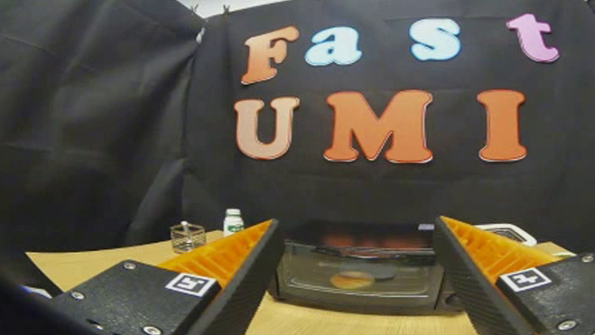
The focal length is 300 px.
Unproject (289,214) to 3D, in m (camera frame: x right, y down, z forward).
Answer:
(-0.037, 0.212, 1.156)

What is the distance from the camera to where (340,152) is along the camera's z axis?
1061 millimetres

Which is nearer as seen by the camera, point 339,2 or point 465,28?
point 465,28

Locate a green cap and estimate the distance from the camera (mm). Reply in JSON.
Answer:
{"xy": [232, 221], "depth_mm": 808}

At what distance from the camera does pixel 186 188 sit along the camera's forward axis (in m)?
1.366

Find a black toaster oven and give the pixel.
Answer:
[364, 267]

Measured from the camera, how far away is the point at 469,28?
0.857 meters

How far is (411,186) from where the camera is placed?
37.79 inches

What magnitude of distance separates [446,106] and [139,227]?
1.422 m

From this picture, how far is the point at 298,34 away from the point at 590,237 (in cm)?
155.9

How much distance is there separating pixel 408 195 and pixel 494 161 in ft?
1.083

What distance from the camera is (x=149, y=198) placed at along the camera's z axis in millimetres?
1251

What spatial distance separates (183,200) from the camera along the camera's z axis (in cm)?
137.1

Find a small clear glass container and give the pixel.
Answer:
(187,236)

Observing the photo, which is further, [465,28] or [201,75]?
[201,75]

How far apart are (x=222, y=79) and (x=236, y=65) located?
0.315 feet

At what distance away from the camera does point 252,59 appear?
122.9 cm

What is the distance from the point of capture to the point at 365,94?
102.2 centimetres

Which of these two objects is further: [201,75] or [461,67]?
[201,75]

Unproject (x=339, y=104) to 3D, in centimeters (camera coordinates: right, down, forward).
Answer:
(15.4, -26.7, 105.9)
